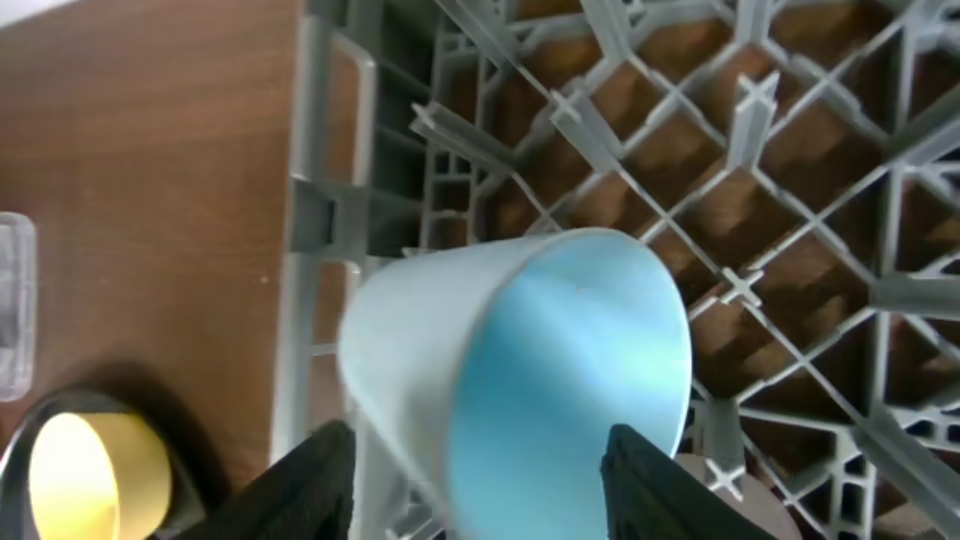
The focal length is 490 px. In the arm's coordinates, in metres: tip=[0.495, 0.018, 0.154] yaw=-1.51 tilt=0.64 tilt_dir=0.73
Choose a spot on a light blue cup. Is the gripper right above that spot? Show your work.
Light blue cup: at (515, 338)
Where the gripper would land: (608, 359)
Offset right in the image ≈ -0.011 m
Offset up in the image ≈ 0.017 m
Image right, in the arm's axes = (cos(yaw), sin(yaw)) = (cos(-1.51), sin(-1.51)) = (0.061, -0.998)
Image up, in the arm's axes = (-sin(yaw), cos(yaw)) = (0.998, 0.061)
Move = offset right * image right + offset up * image up = -0.011 * (0.061, -0.998) + 0.017 * (0.998, 0.061) = (0.016, 0.012) m
Target = tip + move = (0.495, 0.018) + (0.016, 0.012) = (0.511, 0.030) m
Distance to move = sqrt(0.016^2 + 0.012^2) = 0.02000 m
Lined up (within 0.02 m)? 0.02000 >= 0.02, so no
